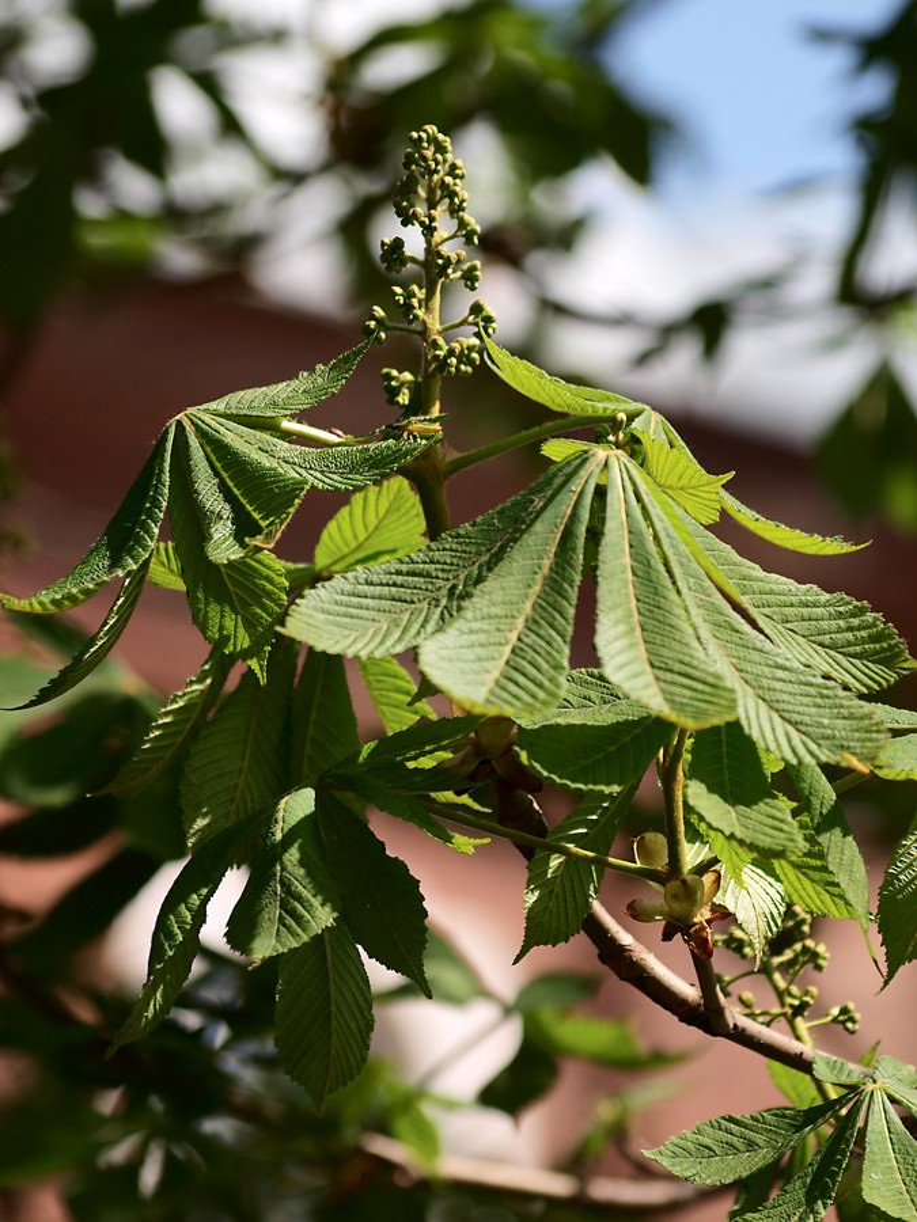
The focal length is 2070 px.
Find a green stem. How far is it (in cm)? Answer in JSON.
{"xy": [550, 845], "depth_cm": 60.3}
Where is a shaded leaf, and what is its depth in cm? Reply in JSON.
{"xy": [324, 1013], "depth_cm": 60.1}
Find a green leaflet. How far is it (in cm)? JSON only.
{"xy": [416, 583], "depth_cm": 57.3}
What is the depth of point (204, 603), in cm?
60.1
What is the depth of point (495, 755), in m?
0.606
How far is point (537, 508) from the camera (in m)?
0.599
